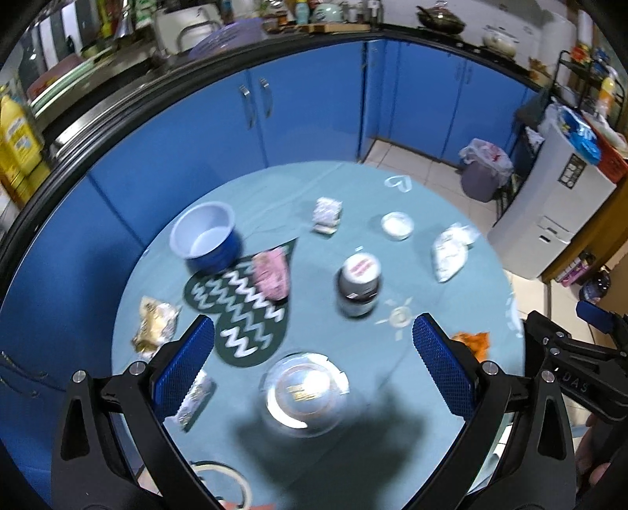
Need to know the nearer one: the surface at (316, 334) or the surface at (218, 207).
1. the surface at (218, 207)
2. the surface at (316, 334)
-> 2
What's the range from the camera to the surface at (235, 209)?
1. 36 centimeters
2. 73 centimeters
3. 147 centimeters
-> 1
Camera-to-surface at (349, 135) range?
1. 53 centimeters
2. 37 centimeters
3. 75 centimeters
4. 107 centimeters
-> 4
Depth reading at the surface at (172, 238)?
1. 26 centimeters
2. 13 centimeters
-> 1
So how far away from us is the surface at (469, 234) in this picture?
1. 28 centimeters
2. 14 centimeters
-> 1
